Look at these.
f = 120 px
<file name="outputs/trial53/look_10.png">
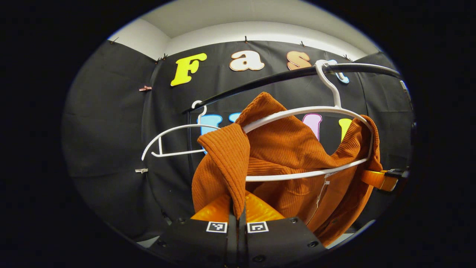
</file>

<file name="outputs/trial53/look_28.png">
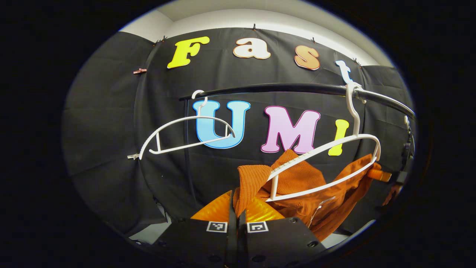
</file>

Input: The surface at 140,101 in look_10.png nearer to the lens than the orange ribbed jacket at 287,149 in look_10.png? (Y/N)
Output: N
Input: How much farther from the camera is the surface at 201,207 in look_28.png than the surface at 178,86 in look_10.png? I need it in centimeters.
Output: 11.0
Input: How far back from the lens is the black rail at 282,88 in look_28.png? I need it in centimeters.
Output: 18.0
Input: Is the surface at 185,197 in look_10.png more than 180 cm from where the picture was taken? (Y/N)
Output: N
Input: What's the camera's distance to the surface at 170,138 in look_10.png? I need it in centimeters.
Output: 73.6
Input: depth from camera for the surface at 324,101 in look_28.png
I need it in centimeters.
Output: 57.2
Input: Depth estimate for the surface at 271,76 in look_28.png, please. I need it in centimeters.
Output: 58.9
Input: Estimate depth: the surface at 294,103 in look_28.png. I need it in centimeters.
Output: 59.2
